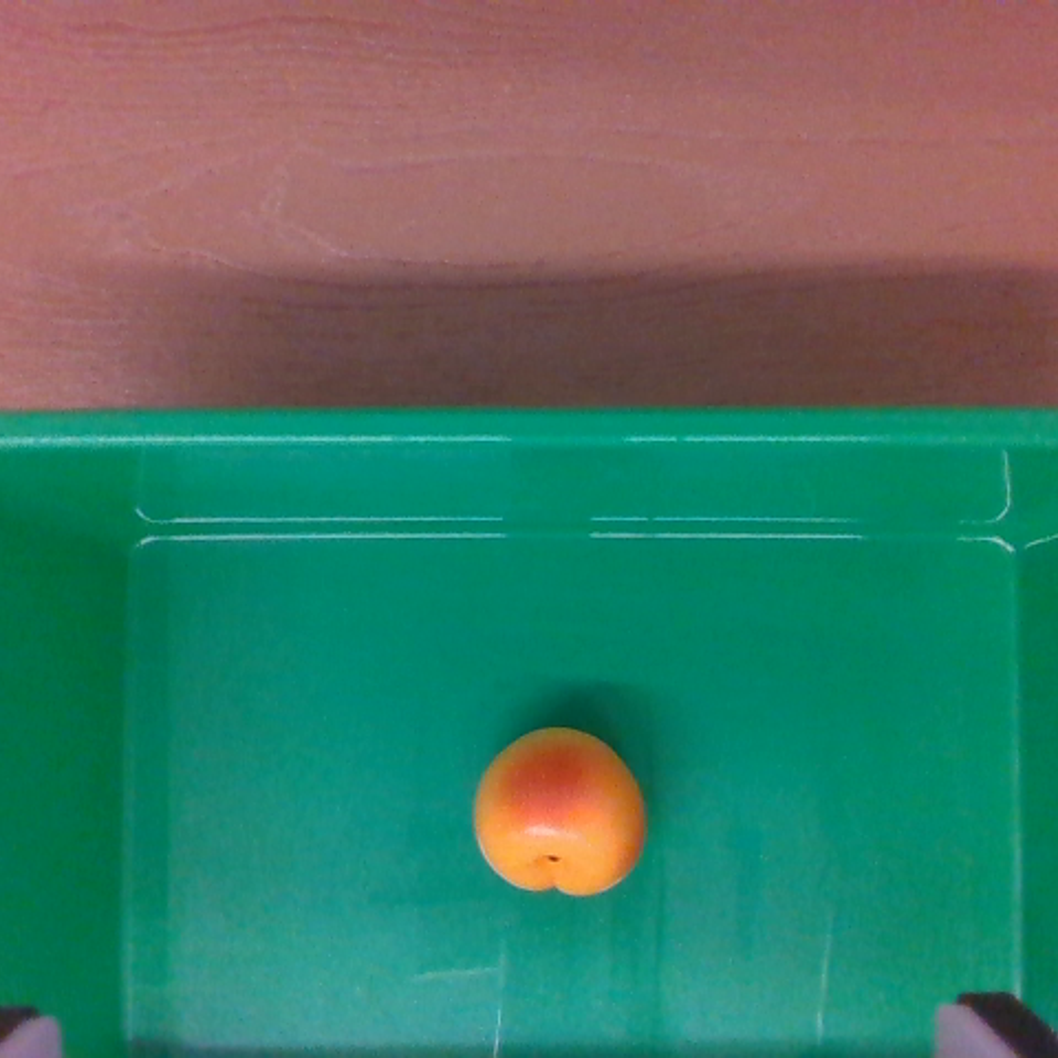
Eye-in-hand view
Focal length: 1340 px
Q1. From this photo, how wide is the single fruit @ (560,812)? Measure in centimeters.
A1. My estimate is 6.0 cm.

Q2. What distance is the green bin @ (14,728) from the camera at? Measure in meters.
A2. Approximately 0.449 m.

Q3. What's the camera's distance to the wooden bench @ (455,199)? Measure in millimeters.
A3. Its depth is about 530 mm.

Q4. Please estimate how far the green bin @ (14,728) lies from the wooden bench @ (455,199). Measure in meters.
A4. 0.256 m or so.

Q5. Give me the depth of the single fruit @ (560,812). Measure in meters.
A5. Somewhere near 0.464 m.

